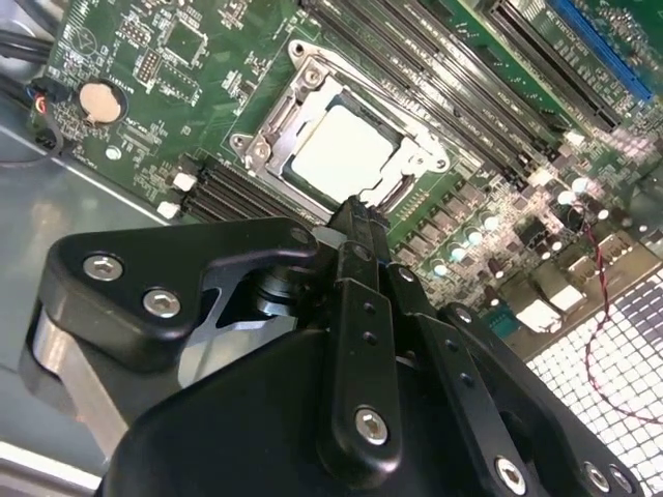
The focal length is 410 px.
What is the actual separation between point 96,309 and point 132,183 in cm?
19.0

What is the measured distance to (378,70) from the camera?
0.20 m

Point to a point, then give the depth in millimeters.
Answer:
[357,211], 154 millimeters

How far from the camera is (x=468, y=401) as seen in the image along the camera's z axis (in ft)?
0.25

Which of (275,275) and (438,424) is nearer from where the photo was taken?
(438,424)

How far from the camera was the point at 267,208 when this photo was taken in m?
0.24

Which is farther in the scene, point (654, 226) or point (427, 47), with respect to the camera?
point (654, 226)

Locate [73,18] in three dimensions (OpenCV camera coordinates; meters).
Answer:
(-0.119, -0.106, 0.189)

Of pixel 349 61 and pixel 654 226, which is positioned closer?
pixel 349 61

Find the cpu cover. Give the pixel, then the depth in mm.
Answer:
(411,157), 216 mm

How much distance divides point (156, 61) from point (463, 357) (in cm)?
19.4

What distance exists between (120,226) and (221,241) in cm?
15.0

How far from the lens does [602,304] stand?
22.7cm

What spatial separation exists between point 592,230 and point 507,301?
63 millimetres

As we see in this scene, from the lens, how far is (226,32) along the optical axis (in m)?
0.19

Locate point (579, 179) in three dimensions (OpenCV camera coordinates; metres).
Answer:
(0.133, -0.036, 0.217)

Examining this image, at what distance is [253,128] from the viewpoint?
8.46 inches

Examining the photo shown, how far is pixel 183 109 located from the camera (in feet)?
0.69

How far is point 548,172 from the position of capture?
0.20 meters
